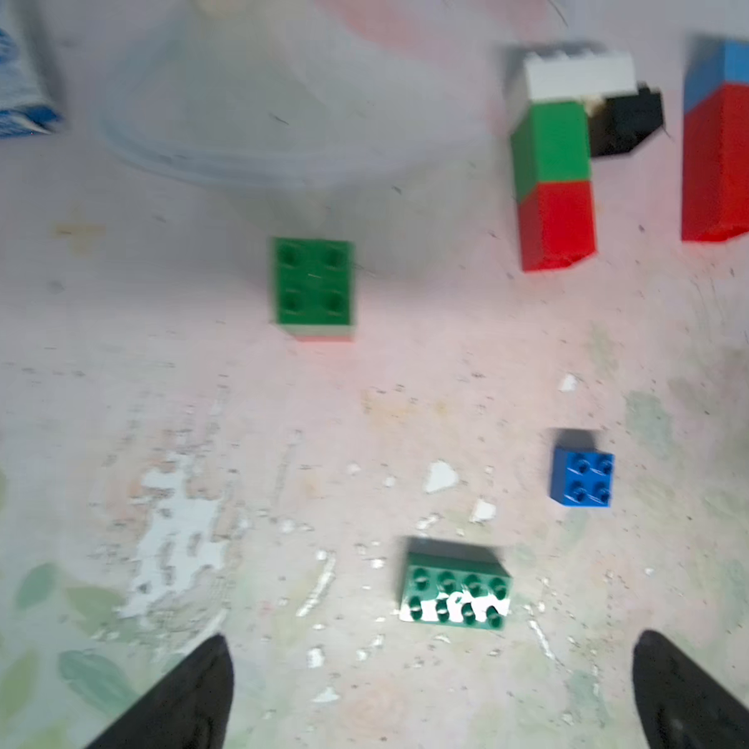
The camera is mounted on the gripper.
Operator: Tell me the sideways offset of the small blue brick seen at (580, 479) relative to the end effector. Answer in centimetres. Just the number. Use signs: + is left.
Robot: -9.0
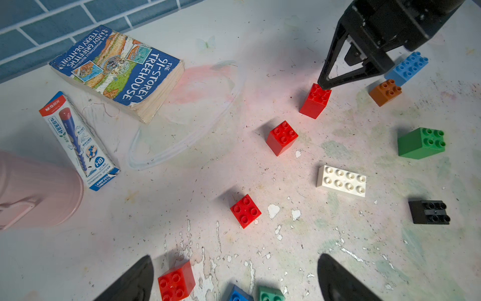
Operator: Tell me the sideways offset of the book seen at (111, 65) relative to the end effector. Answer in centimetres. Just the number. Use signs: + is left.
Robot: 22.7
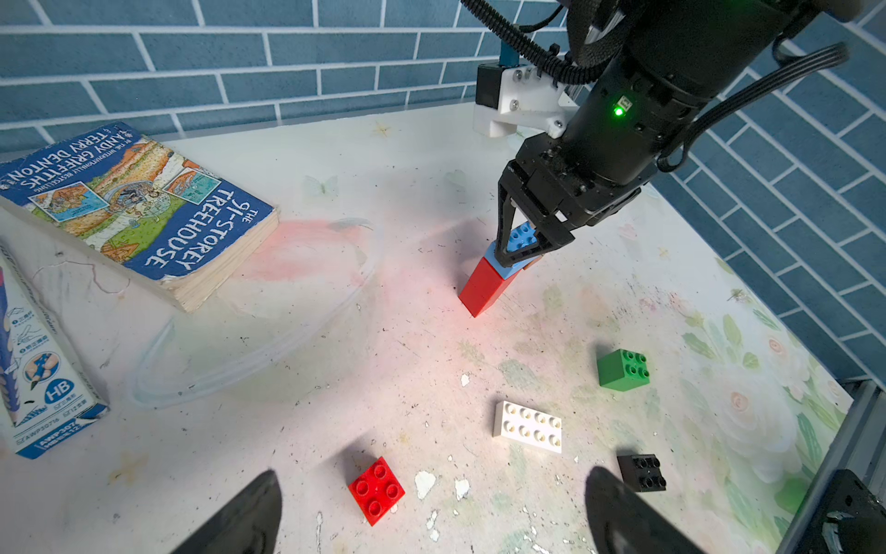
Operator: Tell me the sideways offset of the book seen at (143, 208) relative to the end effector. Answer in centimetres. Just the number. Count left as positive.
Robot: 27.6
